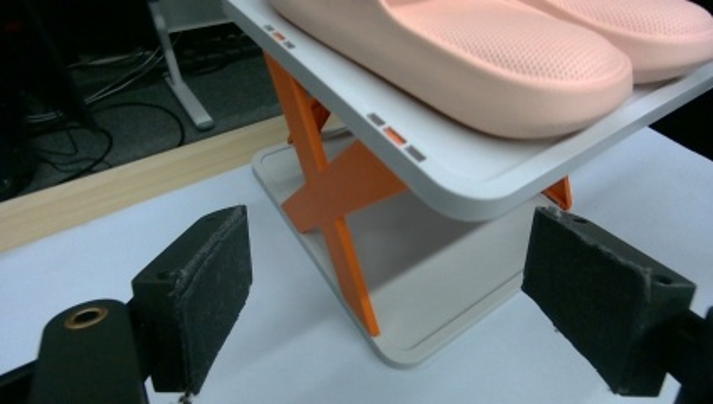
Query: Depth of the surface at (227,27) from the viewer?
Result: 2064 millimetres
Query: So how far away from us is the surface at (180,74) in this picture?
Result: 1663 millimetres
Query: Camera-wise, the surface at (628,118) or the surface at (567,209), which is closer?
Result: the surface at (628,118)
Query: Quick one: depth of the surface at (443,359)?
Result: 265 millimetres
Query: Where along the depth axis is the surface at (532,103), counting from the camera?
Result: 143 millimetres
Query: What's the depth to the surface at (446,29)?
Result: 164 millimetres
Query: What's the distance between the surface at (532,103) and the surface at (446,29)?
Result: 53 millimetres
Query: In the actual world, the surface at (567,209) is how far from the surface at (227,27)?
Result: 2188 millimetres
